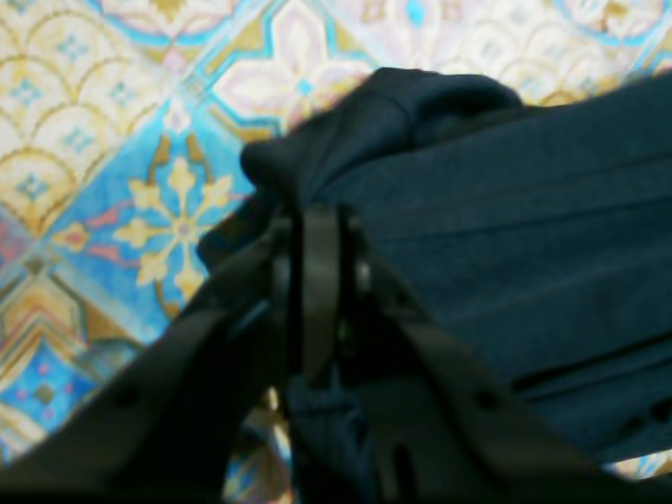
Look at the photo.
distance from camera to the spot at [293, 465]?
About 192 millimetres.

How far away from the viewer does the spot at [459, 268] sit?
The depth is 199 millimetres.

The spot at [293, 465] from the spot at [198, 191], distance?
~132 millimetres

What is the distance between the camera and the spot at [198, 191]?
It's about 197 millimetres away.

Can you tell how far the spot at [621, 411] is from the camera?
Roughly 217 millimetres.

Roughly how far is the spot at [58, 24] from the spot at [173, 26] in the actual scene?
Best guess: 49 millimetres.

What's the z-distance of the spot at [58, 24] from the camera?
I'd estimate 187 millimetres.

